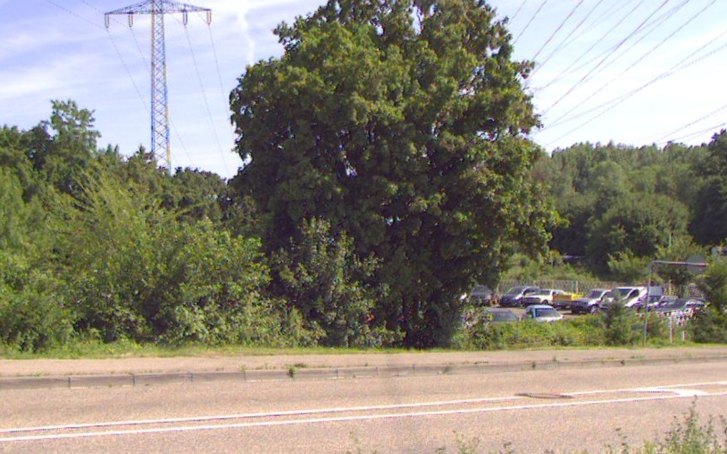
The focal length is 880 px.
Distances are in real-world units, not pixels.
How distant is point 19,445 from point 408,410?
432cm

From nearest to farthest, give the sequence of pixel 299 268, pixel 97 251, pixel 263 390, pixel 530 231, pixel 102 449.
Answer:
pixel 102 449 → pixel 263 390 → pixel 97 251 → pixel 299 268 → pixel 530 231

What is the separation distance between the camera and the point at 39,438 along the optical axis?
20.2ft

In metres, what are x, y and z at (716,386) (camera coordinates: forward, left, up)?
(13.80, -5.15, -2.29)

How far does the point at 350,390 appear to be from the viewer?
37.0 ft

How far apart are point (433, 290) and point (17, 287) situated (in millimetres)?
12075

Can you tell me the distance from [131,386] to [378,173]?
12.4 metres

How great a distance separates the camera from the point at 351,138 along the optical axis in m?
22.6

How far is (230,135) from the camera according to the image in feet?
87.1

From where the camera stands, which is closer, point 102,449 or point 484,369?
point 102,449

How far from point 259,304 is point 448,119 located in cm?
740

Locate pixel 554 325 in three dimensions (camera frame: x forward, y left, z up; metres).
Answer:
(30.38, -6.23, -3.20)

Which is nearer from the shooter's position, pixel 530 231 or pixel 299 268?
pixel 299 268

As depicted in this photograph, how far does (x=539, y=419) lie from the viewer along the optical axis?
8.80 m

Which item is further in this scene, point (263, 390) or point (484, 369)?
point (484, 369)

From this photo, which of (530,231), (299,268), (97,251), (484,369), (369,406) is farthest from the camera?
(530,231)

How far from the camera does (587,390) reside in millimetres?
12176

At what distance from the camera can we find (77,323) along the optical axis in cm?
1791

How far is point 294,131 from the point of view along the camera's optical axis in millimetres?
22447

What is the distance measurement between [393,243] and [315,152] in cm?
305

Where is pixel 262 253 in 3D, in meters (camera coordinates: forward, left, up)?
(21.73, 2.53, -0.63)

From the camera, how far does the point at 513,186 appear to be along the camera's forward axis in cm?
2229

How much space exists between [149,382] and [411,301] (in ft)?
55.6
